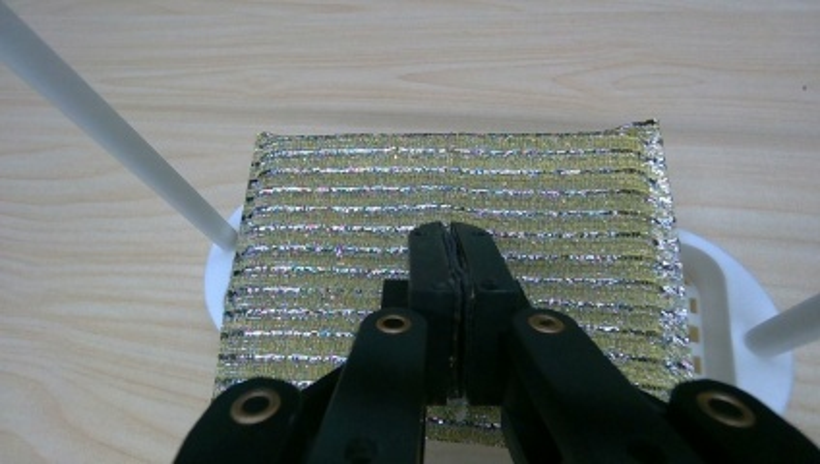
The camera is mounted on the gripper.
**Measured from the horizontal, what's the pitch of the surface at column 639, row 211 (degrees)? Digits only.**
12

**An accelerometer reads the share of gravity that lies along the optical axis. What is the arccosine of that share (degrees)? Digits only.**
30

